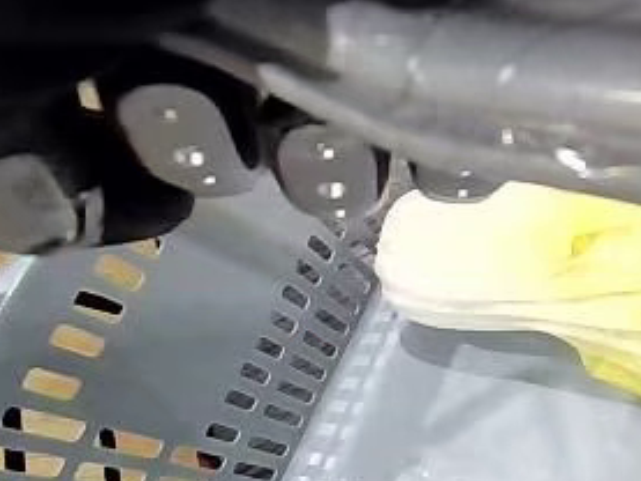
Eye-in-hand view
Q: which is deeper the point at (475, 350) or the cabbage at pixel (619, 294)
A: the point at (475, 350)
Q: If you stretched a string from the point at (35, 410) straight to the cabbage at pixel (619, 294), how long would it be?
A: 22.4 centimeters
Q: Has the point at (35, 410) got more than 10 centimeters of space between it and the camera?
A: yep
